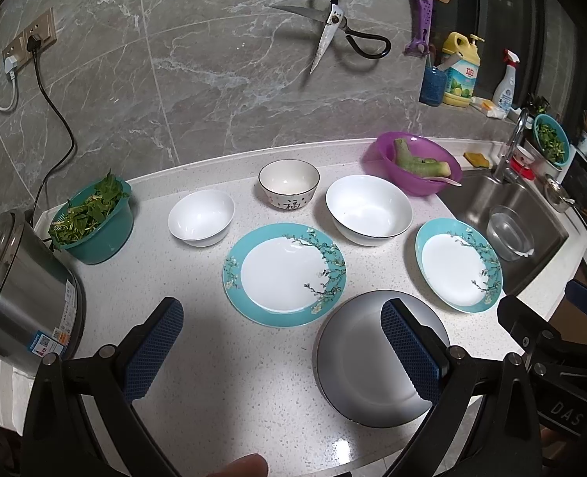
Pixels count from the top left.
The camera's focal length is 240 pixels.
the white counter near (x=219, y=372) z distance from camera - 26.9 cm
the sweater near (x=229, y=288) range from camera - Not in the image
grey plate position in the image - (x=361, y=360)
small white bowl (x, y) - (x=202, y=218)
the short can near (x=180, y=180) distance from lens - Can't see any short can
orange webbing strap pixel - Not in this picture
